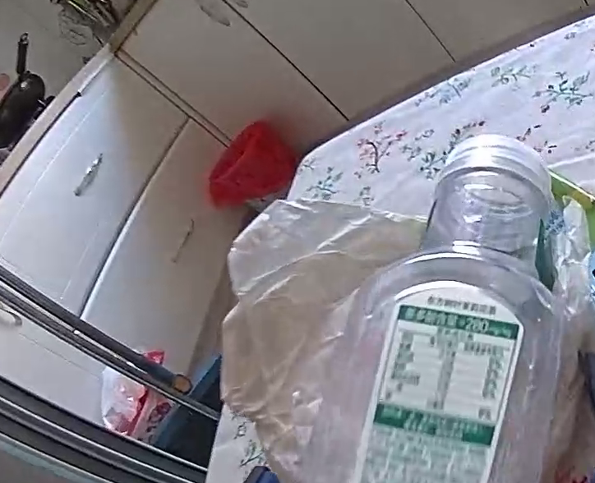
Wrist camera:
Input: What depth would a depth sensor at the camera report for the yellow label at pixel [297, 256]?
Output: I don't see a yellow label.
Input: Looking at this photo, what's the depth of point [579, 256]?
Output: 12.7 cm.
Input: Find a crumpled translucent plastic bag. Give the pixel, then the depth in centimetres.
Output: [288, 281], 18.9 cm
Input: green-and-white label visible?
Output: Yes.
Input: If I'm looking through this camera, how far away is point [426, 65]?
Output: 124.0 cm.
